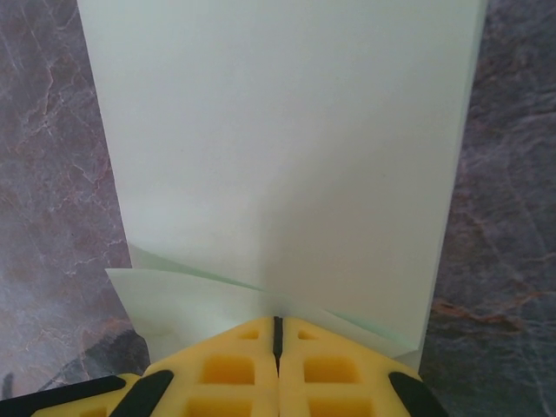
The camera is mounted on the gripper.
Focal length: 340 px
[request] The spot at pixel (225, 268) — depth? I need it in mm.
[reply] 98 mm.
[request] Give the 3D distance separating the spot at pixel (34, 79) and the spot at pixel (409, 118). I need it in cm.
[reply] 13.4 cm.
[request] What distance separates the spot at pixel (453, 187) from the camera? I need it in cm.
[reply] 6.0 cm.
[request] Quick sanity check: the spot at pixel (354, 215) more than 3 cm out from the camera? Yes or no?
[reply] Yes.
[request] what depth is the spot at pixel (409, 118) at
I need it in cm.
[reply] 6.1 cm.
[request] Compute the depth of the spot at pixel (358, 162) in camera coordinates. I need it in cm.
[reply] 6.8 cm.
